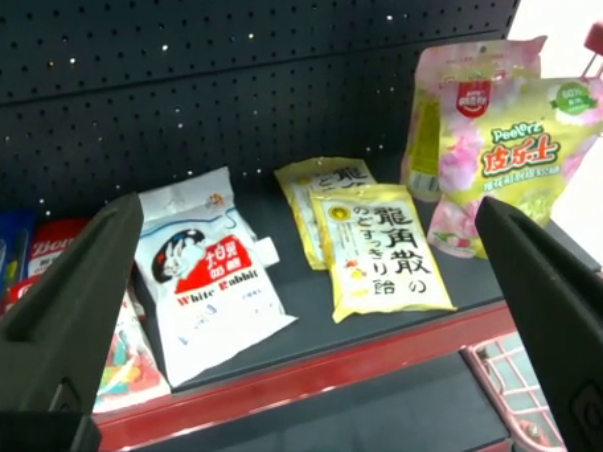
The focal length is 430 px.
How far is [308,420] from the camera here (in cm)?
79.1

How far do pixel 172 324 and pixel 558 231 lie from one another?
0.505 meters

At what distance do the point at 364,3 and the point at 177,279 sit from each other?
39.3 centimetres

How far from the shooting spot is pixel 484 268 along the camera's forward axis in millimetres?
532

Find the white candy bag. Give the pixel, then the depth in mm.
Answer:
[209, 282], 457 mm

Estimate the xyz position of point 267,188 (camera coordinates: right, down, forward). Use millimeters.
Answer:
(-49, -53, 615)

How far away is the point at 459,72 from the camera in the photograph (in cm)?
50.1

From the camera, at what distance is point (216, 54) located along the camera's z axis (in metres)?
0.507

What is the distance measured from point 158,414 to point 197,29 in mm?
409

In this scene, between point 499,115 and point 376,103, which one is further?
point 376,103

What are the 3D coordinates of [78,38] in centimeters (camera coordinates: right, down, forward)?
(-23.6, -19.8, 44.7)

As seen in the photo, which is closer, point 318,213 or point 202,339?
point 202,339

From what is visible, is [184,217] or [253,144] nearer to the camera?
[184,217]

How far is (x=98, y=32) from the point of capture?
1.476 feet

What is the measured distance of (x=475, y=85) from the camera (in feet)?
1.485

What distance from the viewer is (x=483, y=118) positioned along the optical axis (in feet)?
1.502

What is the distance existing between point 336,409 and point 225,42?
65.1 cm

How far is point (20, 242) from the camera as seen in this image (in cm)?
51.4
